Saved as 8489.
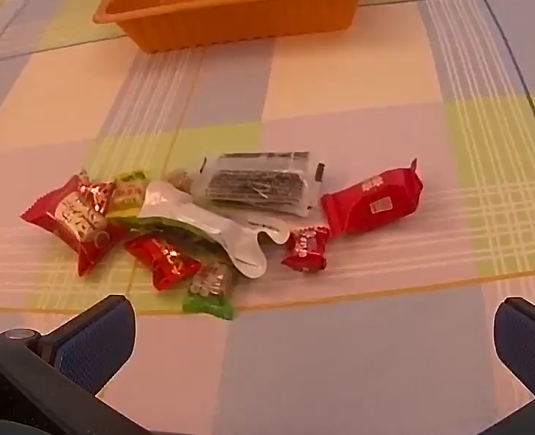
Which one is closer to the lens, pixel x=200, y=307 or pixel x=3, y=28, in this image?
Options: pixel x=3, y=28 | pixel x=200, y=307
pixel x=200, y=307
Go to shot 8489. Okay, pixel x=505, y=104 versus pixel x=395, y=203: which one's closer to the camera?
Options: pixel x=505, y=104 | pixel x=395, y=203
pixel x=395, y=203
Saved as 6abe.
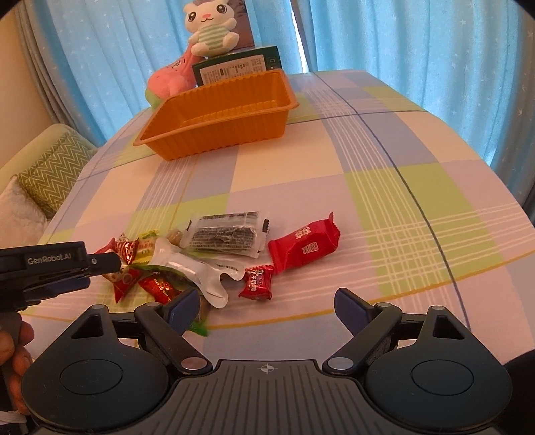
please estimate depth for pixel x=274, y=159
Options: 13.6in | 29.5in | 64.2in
13.6in
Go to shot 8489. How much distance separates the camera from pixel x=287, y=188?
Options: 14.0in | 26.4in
14.0in
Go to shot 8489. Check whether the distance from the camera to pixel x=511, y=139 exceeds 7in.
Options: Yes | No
Yes
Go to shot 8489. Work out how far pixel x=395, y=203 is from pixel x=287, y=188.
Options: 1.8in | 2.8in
2.8in
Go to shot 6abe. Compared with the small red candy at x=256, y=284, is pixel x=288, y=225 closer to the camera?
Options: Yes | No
No
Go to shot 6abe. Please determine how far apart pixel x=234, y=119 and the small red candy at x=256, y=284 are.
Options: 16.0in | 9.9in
9.9in
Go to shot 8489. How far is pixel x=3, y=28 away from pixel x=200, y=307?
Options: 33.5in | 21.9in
21.9in
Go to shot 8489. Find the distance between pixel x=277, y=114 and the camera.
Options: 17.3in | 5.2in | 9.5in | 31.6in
17.3in
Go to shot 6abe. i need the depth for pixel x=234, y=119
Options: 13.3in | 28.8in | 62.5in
13.3in
